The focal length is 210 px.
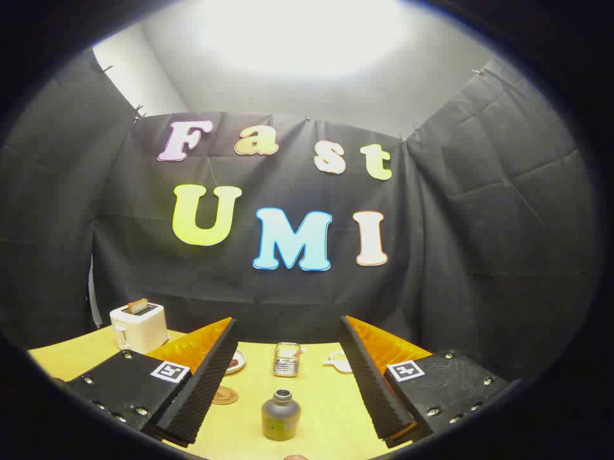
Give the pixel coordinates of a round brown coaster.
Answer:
(224, 395)

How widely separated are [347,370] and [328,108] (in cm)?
183.7

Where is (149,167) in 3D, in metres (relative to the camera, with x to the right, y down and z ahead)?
(-0.855, -0.412, 0.867)

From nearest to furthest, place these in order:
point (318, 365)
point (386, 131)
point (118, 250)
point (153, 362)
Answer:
1. point (153, 362)
2. point (318, 365)
3. point (118, 250)
4. point (386, 131)

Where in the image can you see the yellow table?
[323,409]

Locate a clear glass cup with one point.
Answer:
[286, 360]

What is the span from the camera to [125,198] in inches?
31.59

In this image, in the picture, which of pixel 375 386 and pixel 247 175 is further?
pixel 247 175

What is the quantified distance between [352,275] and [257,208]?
1.691 ft

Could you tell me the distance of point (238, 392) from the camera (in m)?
0.33

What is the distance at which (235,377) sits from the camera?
1.294 ft

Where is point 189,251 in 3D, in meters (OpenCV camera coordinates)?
(-0.498, 0.102, 0.789)

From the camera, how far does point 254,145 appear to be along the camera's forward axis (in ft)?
3.22

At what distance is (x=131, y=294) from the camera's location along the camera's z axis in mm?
693

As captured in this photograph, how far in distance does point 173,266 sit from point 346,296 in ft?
2.50

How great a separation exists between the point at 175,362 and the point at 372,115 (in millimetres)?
1866

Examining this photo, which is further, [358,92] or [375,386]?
[358,92]

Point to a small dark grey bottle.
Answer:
(281, 415)

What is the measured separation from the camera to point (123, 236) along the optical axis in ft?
2.47

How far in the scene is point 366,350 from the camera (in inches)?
3.65

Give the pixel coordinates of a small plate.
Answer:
(236, 362)

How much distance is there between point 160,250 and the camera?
2.533 ft

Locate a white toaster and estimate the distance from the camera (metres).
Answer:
[139,327], 0.384 metres
